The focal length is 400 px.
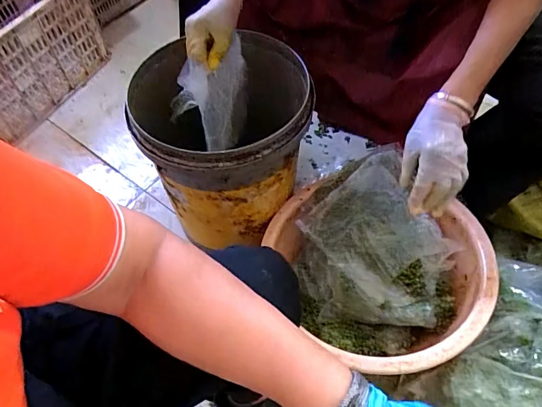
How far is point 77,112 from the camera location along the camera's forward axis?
44.09 inches

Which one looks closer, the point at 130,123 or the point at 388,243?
the point at 130,123

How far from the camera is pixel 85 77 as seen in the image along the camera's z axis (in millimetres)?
1183

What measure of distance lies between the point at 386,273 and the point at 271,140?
0.305 meters

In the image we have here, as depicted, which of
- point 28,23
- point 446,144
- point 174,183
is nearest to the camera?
point 446,144

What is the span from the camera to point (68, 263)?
25.4 centimetres

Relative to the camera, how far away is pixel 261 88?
0.786 m

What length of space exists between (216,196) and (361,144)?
1.728 feet

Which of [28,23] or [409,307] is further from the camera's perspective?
[28,23]

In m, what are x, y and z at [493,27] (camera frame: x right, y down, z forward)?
(0.337, -0.266, 0.632)

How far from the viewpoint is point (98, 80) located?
46.91 inches

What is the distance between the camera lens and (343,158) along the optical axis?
41.53 inches

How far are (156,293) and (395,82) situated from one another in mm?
684

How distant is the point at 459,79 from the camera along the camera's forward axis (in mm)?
661

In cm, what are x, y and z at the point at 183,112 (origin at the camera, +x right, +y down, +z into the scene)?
(-16.5, -17.3, 74.9)

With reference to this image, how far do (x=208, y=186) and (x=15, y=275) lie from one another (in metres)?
0.420

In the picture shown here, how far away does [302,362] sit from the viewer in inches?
11.34

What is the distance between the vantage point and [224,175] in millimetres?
621

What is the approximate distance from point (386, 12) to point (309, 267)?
0.498m

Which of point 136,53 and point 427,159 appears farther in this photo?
point 136,53

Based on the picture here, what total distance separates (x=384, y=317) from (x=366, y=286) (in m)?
0.061

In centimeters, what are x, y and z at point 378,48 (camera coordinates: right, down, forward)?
(22.2, -32.2, 85.1)

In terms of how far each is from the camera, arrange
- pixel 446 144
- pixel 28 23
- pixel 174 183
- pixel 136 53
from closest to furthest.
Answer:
pixel 446 144
pixel 174 183
pixel 28 23
pixel 136 53
